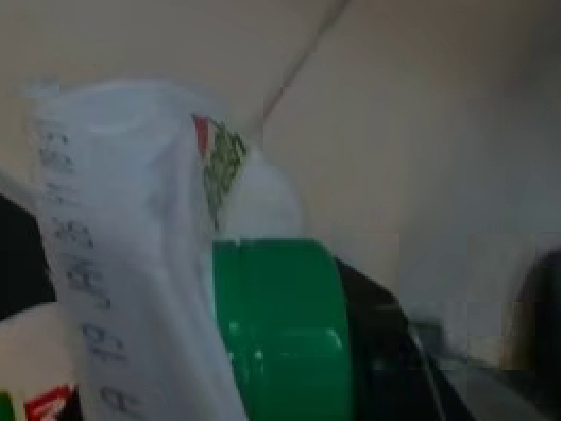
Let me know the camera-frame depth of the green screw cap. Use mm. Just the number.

76

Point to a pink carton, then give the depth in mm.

no pink carton in view

